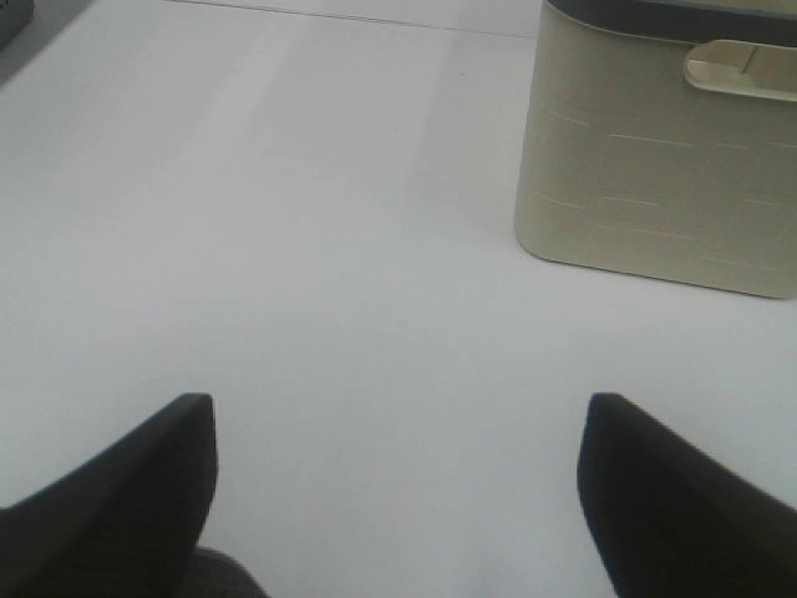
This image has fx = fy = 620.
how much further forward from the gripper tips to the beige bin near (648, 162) 26.5 centimeters.
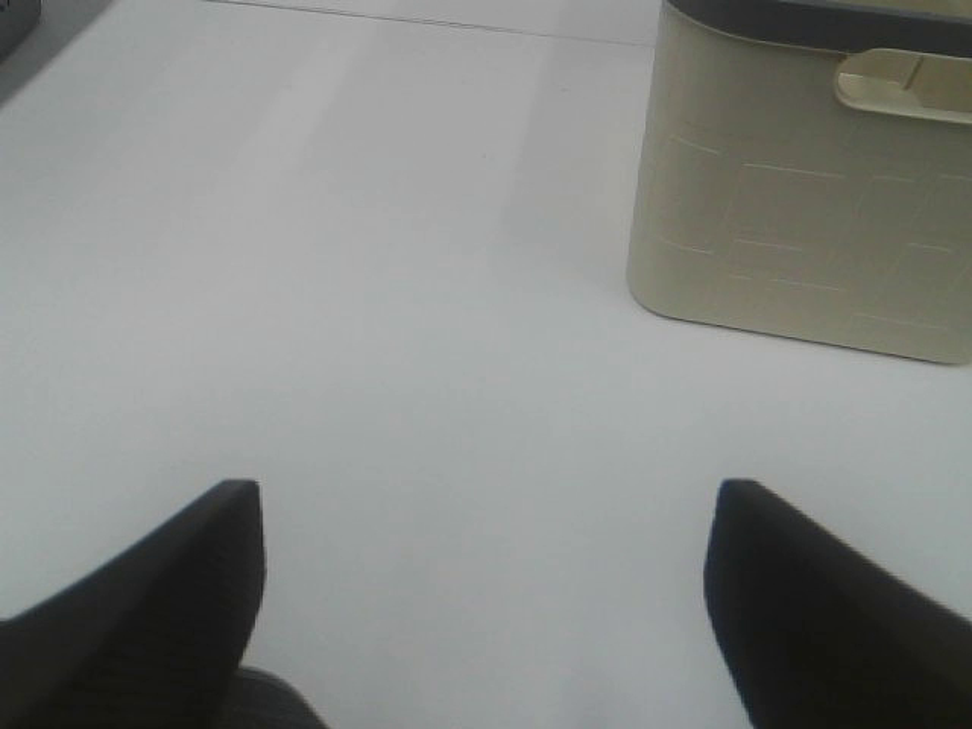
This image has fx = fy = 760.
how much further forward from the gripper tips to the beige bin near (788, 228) 27.5 centimeters.
